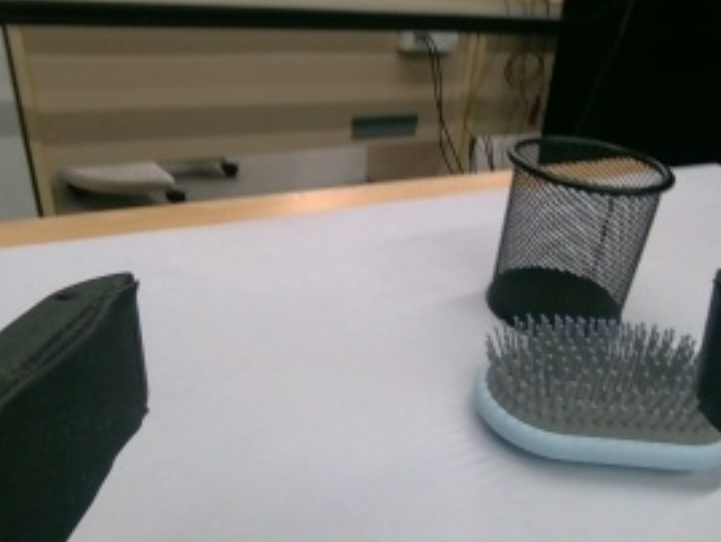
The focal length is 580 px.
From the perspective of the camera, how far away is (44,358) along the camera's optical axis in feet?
0.218

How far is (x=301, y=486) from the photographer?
23.4 centimetres

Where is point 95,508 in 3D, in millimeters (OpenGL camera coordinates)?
(-99, -89, -218)

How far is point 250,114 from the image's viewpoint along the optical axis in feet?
4.867

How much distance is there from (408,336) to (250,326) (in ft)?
0.295

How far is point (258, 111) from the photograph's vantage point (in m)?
1.490

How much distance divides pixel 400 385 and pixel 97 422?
22.7 centimetres

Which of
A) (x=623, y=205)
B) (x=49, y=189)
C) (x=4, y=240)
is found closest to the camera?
(x=623, y=205)

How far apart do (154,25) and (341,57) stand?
1.950 feet

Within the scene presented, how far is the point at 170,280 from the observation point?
367 millimetres

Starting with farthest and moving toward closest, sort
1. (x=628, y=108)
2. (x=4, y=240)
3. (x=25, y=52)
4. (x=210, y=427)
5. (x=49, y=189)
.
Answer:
(x=628, y=108), (x=49, y=189), (x=25, y=52), (x=4, y=240), (x=210, y=427)

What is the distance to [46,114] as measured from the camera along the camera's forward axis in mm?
1284

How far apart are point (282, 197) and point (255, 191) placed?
5.331 feet

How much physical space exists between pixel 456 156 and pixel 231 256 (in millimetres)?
1496

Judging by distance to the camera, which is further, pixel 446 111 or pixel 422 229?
pixel 446 111

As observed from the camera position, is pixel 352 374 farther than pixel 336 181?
No

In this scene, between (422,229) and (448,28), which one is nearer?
(422,229)

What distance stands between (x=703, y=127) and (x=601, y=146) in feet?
4.483

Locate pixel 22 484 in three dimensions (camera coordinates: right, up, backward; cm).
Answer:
(-3.5, -2.2, -6.1)

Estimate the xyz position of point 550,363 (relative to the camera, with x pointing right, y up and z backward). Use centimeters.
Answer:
(8.6, -4.2, -26.4)

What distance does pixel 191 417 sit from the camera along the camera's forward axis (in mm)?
264

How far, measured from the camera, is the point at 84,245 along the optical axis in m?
0.399

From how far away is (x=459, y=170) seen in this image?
184.0 centimetres
